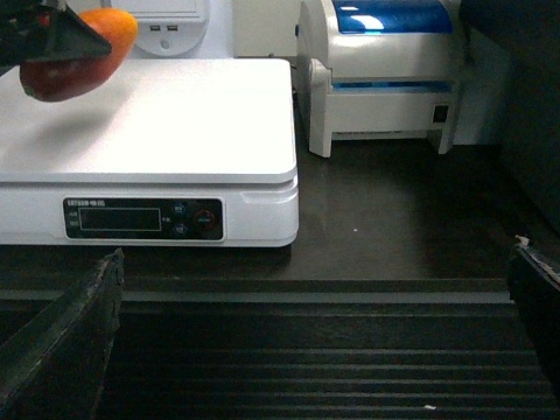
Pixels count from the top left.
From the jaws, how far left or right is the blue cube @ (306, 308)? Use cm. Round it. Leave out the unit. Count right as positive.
Can't see any blue cube.
Give the pixel coordinates of a mango.
(74, 79)
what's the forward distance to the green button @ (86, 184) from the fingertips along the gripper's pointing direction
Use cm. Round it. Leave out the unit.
Green button not found.
